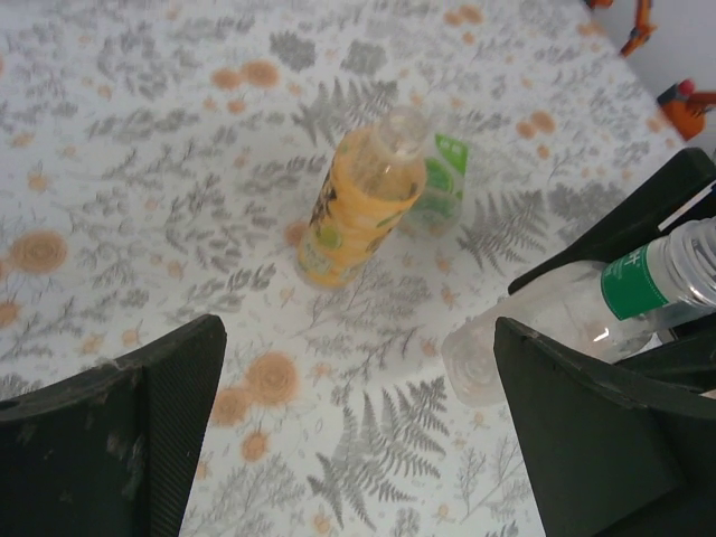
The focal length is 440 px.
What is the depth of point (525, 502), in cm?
40.3
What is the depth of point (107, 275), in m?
0.371
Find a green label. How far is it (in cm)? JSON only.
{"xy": [630, 291], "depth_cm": 20.9}
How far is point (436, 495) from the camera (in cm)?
38.3
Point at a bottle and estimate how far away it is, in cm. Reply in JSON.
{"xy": [376, 176], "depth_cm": 26.4}
